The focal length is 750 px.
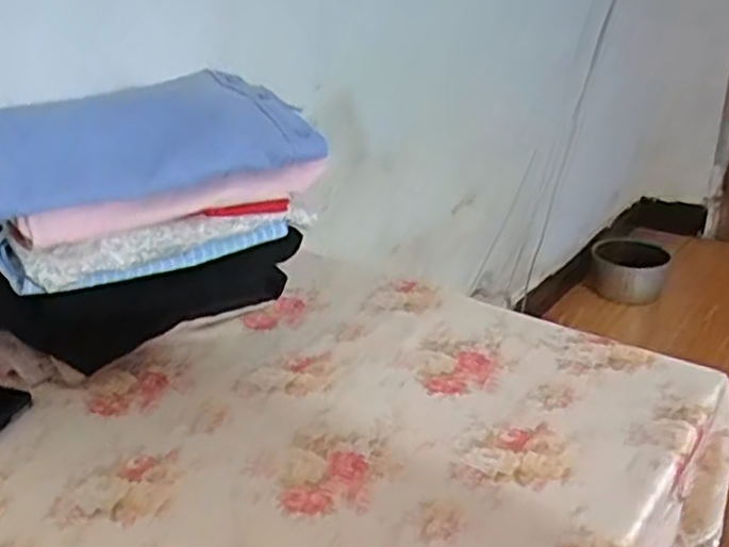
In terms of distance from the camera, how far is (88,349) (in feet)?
2.06

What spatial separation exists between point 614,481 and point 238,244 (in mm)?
378

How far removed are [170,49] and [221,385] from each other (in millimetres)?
899

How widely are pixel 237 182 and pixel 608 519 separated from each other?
1.287 feet

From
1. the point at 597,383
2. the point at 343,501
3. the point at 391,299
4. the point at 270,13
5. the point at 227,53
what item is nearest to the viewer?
the point at 343,501

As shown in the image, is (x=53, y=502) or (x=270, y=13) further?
(x=270, y=13)

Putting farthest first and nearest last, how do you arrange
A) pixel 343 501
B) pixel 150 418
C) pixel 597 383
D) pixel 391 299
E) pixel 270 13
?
pixel 270 13 → pixel 391 299 → pixel 597 383 → pixel 150 418 → pixel 343 501

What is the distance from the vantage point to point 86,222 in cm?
59.6

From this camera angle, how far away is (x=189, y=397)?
25.23 inches

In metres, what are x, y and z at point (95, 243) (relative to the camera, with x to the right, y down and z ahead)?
(-0.220, -0.025, 0.606)

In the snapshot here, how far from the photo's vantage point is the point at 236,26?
1.25m

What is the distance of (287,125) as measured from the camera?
0.71 metres

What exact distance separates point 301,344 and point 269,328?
5.0 centimetres

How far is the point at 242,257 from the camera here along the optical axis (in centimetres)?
71.7

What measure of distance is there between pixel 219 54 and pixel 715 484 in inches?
40.87

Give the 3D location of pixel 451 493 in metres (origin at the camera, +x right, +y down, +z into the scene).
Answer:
(0.061, 0.155, 0.531)

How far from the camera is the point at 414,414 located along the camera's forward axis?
621mm

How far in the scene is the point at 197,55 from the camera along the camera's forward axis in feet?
4.44

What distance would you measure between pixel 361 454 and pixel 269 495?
3.21 inches

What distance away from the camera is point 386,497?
52.4 cm

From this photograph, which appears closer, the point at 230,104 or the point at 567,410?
the point at 567,410

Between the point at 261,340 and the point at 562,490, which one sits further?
the point at 261,340

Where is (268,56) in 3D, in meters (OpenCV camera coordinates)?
(-0.171, -0.385, 1.346)
